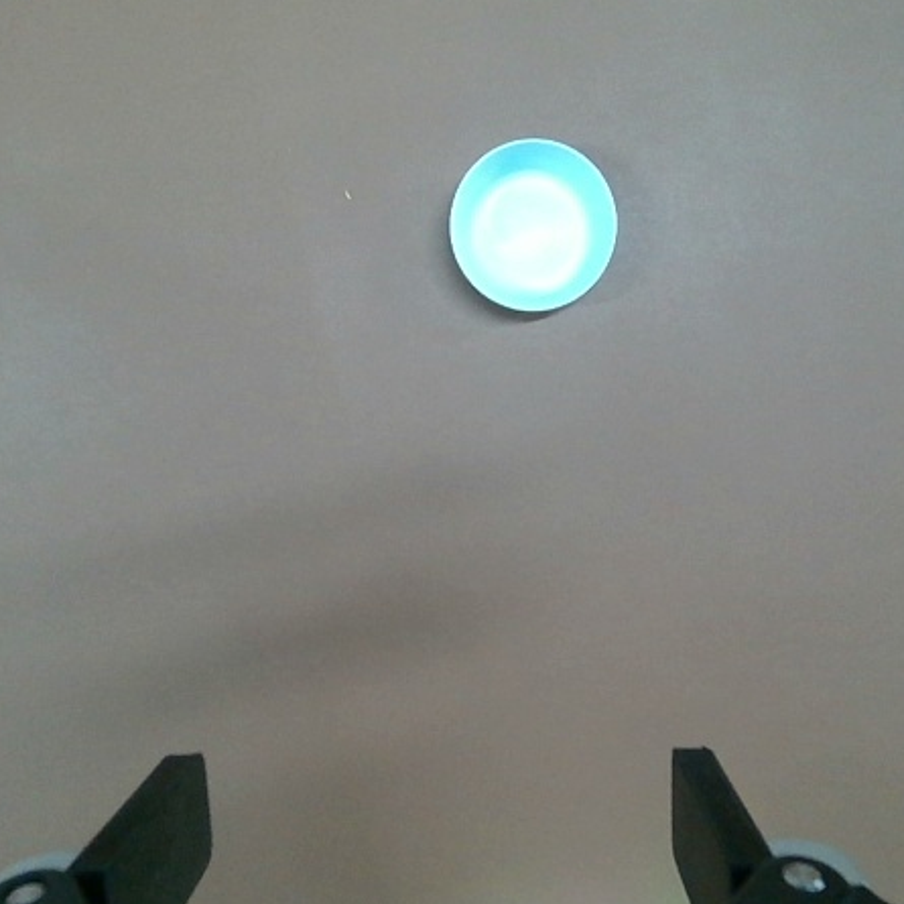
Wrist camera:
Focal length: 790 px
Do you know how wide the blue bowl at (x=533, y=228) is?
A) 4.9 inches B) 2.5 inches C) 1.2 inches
A
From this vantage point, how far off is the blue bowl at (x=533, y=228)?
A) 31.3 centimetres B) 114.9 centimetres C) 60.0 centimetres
C
